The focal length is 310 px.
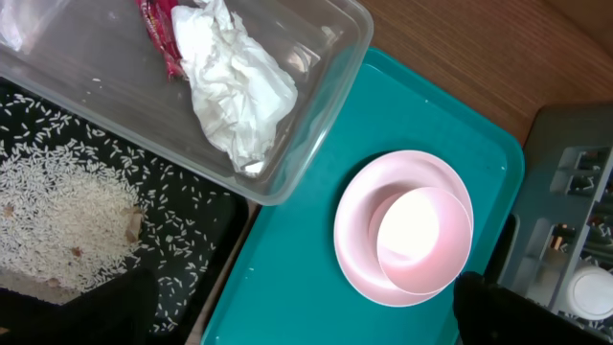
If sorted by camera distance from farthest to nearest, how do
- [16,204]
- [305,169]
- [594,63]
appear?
[594,63]
[16,204]
[305,169]

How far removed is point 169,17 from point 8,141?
0.189 m

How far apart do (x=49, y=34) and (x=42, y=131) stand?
91 mm

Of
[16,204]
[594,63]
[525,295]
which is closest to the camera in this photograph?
[16,204]

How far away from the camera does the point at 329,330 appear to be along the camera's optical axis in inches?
14.66

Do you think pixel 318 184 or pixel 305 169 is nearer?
pixel 305 169

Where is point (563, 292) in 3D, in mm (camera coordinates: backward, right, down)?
(-331, 275, 128)

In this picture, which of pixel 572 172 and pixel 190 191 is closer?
pixel 190 191

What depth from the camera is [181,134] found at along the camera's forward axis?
320mm

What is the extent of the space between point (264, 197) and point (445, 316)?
32.4 cm

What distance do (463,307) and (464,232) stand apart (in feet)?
1.045

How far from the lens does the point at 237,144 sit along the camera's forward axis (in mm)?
300

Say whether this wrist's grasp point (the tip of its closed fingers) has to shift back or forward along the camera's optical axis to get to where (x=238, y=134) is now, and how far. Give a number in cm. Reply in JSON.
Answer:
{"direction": "forward", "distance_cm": 20.3}

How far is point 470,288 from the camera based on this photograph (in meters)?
0.087

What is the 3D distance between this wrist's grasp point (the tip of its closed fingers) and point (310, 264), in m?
0.277

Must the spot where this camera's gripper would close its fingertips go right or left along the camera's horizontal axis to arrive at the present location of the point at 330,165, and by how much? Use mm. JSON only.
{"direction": "right", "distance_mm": 28}

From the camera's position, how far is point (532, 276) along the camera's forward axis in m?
0.366

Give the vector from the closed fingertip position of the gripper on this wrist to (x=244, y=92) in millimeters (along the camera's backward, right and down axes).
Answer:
(-205, -60, -112)

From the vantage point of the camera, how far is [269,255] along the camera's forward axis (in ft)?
1.151

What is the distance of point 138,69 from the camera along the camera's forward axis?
30.8 cm

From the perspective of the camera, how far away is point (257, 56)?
0.295 meters

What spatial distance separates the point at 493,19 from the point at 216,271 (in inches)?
18.83

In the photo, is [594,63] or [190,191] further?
[594,63]

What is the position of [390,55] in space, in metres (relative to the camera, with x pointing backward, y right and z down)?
(-0.380, 0.101, -0.145)

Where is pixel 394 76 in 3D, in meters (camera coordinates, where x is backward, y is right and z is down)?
(-0.377, 0.105, -0.118)

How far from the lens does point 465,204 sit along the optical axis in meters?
0.398

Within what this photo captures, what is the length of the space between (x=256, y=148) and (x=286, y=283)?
0.160 metres
